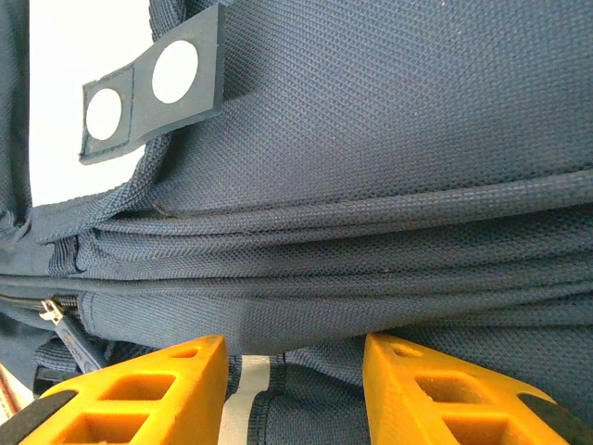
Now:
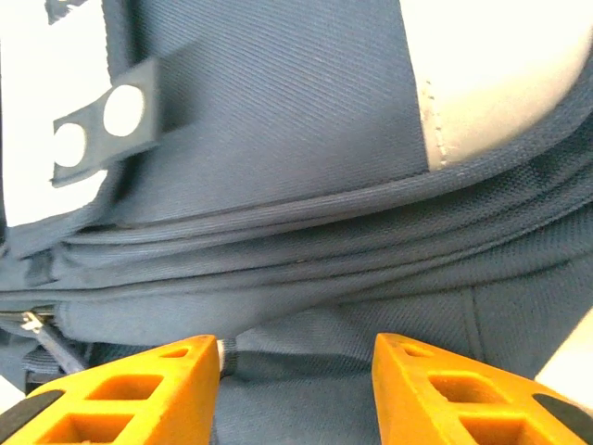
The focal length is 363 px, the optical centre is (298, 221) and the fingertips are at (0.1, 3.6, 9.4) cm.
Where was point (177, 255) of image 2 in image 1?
[226, 252]
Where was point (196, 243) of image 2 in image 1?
[250, 240]
